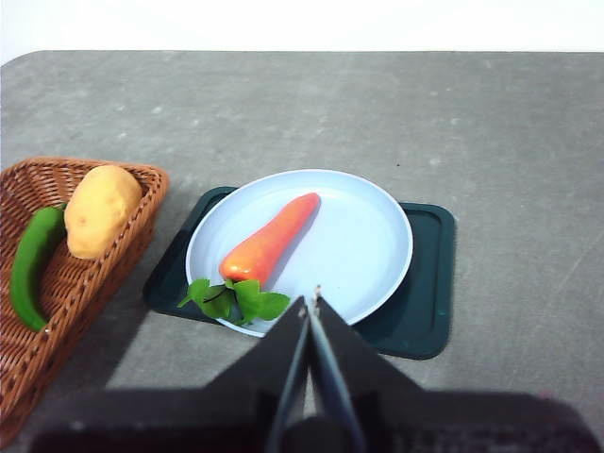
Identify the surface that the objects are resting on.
They are resting on a flat gray surface, like a tabletop.
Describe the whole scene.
A pale round plate holding a toy-like carrot with green leaves sits on a dark tray. To the left is a brown woven basket with a long green pepper-like item and a lumpy yellowish-tan item. Dark gripper fingers reach in from the bottom of the view.
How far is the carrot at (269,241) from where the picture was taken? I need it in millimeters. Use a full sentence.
In camera coordinates, the carrot at (269,241) has a depth of 368 mm.
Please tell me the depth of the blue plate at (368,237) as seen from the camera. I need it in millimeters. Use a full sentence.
From the viewpoint of this photo, the blue plate at (368,237) is 397 mm away.
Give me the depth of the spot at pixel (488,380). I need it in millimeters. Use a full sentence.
The depth at the spot at pixel (488,380) is 305 mm.
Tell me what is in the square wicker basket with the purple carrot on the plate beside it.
The carrot is orange, not purple; the basket holds a green pepper-like item and a tan, potato-like item.
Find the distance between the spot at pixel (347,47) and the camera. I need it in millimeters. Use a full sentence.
The spot at pixel (347,47) sits 704 mm from the camera.
